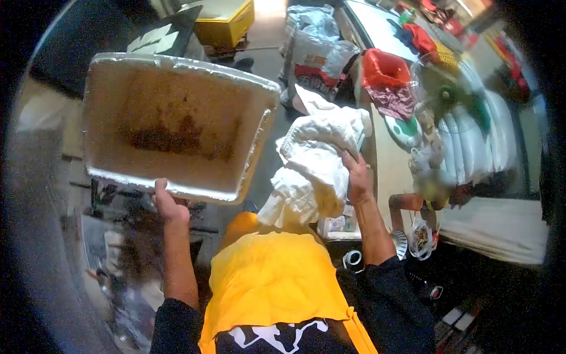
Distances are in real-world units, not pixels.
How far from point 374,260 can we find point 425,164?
657 millimetres

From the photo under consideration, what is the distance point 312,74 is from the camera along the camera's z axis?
954 mm

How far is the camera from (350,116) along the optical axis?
402 mm

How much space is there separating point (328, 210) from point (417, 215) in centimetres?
62.7

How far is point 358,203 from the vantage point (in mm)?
409

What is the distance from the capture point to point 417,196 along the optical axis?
2.329 ft

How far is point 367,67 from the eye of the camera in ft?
2.41

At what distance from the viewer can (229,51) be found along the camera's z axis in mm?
1124

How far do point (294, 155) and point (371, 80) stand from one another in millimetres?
708

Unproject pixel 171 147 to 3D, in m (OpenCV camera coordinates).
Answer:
(-0.328, -0.099, 0.478)

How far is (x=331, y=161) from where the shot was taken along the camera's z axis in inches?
16.18

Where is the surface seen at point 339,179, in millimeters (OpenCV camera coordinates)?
(143, -2, 407)

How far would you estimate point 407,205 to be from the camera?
0.72 m

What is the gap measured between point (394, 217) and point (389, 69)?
741 mm

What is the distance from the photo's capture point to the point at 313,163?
15.84 inches

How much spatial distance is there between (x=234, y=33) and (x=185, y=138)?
1.11 metres

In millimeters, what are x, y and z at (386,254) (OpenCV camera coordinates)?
(255, 178, 347)
